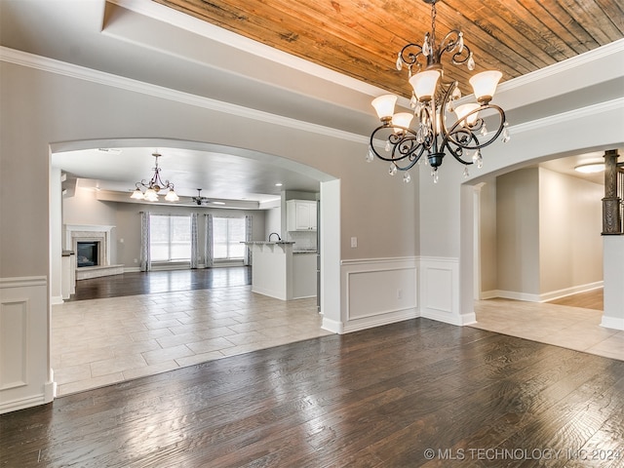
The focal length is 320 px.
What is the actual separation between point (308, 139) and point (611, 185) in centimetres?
449

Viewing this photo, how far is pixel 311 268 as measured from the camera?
23.0 ft

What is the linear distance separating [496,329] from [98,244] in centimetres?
1141

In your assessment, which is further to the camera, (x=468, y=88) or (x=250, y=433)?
(x=468, y=88)

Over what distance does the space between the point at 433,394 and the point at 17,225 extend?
3.39 metres

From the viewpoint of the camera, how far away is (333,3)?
220 centimetres

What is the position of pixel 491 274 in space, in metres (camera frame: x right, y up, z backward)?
(3.79, -0.85, -6.71)

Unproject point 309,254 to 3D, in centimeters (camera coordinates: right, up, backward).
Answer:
(-5, -46, -694)

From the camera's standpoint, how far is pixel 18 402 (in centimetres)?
229

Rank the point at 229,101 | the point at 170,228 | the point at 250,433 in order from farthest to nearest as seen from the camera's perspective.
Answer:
the point at 170,228 → the point at 229,101 → the point at 250,433

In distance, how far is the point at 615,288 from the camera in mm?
4414

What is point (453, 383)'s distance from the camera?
2729mm

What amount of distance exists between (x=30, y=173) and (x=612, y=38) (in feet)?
15.4

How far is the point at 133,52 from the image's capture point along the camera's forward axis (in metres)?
2.30

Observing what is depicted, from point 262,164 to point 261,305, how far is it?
266 cm

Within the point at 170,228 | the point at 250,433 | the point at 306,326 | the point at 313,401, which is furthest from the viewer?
the point at 170,228

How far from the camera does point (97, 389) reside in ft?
8.69

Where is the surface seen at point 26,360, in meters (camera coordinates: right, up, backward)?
(-2.09, -0.93, -2.33)

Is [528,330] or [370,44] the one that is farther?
[528,330]

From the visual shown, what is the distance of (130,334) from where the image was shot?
4145mm

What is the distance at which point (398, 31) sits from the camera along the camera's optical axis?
2.51 m

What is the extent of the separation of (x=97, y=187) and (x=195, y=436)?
981cm

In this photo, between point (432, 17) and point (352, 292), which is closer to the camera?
point (432, 17)
